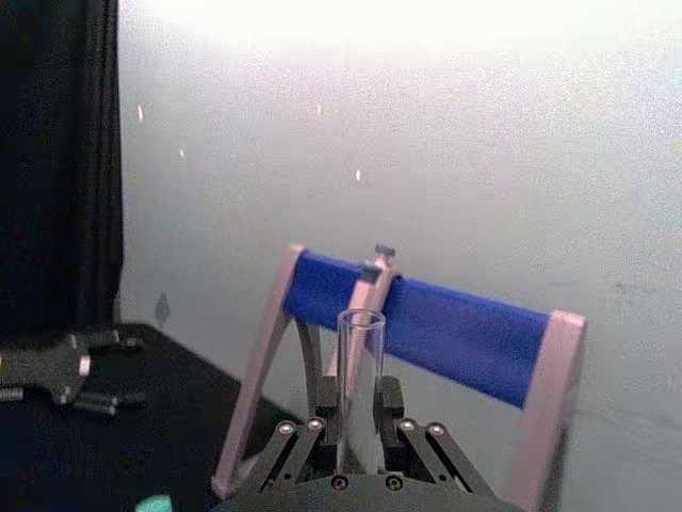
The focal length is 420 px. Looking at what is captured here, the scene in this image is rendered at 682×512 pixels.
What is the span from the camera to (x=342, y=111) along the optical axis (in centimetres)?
54.3

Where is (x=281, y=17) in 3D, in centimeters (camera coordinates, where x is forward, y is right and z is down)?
(60.6, -8.2, -34.7)

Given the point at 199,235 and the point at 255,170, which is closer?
the point at 255,170

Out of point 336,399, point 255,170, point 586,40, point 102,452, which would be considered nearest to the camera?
point 336,399

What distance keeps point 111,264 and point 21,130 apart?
12.87 inches

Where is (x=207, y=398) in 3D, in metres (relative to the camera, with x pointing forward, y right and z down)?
(0.642, -0.201, 0.218)

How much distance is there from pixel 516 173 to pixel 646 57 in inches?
5.14

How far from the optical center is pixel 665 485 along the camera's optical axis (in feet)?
1.12

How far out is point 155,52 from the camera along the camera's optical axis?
2.762 feet

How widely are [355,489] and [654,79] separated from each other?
0.39m

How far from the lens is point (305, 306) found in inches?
17.05

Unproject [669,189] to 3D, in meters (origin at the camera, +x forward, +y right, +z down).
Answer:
(0.331, 0.264, -0.053)

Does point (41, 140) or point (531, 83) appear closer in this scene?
point (531, 83)

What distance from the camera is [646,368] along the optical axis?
34.8 cm

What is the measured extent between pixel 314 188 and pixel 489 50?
0.27 m

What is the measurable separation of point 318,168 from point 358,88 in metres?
0.12

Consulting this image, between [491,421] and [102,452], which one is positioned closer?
[491,421]

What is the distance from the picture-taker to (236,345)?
71.8 cm

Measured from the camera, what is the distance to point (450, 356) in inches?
12.92

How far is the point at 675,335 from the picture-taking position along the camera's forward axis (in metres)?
0.33

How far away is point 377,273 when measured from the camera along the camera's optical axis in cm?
35.5

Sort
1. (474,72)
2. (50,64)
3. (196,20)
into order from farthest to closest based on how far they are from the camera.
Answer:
(50,64) → (196,20) → (474,72)

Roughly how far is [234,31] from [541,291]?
60.7cm
